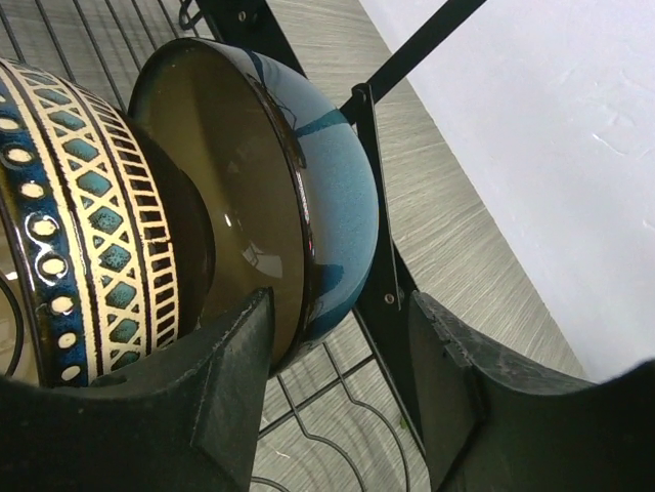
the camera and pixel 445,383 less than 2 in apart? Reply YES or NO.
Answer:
NO
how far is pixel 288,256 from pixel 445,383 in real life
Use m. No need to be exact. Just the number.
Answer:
0.06
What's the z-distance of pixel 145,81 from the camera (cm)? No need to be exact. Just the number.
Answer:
17
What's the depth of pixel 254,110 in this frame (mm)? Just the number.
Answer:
129
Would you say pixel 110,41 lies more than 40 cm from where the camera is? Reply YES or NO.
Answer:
NO
